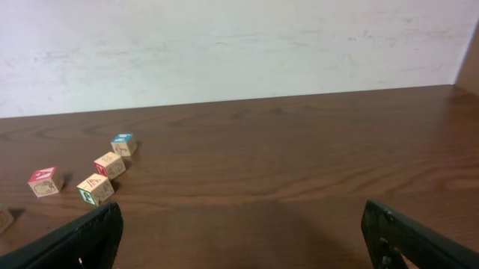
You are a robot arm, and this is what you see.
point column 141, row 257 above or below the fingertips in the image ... Below.
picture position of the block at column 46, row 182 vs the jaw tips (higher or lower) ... Higher.
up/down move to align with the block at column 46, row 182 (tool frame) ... Down: 13.9 centimeters.
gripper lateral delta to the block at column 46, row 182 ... Left: 27.9 centimeters.
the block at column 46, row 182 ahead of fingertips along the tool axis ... 21.4 centimeters.
